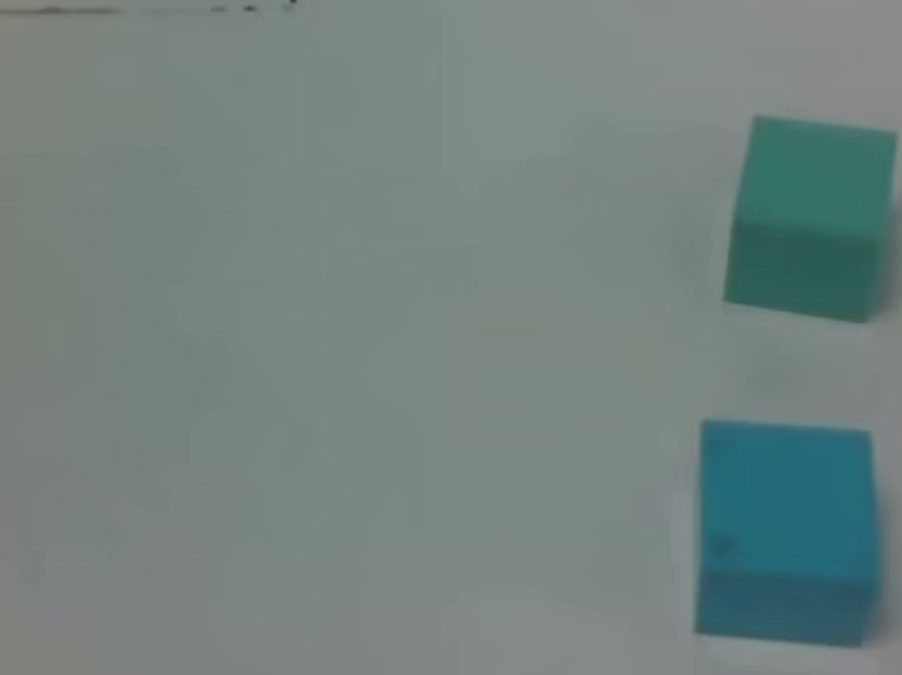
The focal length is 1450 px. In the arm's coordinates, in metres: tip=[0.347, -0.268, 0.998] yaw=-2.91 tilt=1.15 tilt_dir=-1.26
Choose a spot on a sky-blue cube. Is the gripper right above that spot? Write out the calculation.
Sky-blue cube: at (788, 530)
Spot straight below the gripper: below the image
Offset right in the image ≈ 0.078 m
Offset up in the image ≈ 0.121 m
Image right, in the arm's axes = (cos(yaw), sin(yaw)) = (cos(-2.91), sin(-2.91)) = (-0.973, -0.230)
Image up, in the arm's axes = (-sin(yaw), cos(yaw)) = (0.230, -0.973)
Move = offset right × image right + offset up × image up = 0.078 × (-0.973, -0.230) + 0.121 × (0.230, -0.973) = (-0.048, -0.136) m
Goal = tip + move = (0.347, -0.268) + (-0.048, -0.136) = (0.299, -0.404) m
Length of the move = √((-0.048)² + (-0.136)²) = 0.144 m
Lined up (within 0.02 m)? 0.144 ≥ 0.02, so no
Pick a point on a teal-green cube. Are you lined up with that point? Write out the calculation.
Teal-green cube: at (809, 214)
Spot straight below the gripper: below the image
Offset right in the image ≈ 0.102 m
Offset up in the image ≈ 0.206 m
Image right, in the arm's axes = (cos(yaw), sin(yaw)) = (cos(-2.91), sin(-2.91)) = (-0.973, -0.230)
Image up, in the arm's axes = (-sin(yaw), cos(yaw)) = (0.230, -0.973)
Move = offset right × image right + offset up × image up = 0.102 × (-0.973, -0.230) + 0.206 × (0.230, -0.973) = (-0.052, -0.224) m
Goal = tip + move = (0.347, -0.268) + (-0.052, -0.224) = (0.295, -0.492) m
Length of the move = √((-0.052)² + (-0.224)²) = 0.230 m
Lined up (within 0.02 m)? 0.230 ≥ 0.02, so no
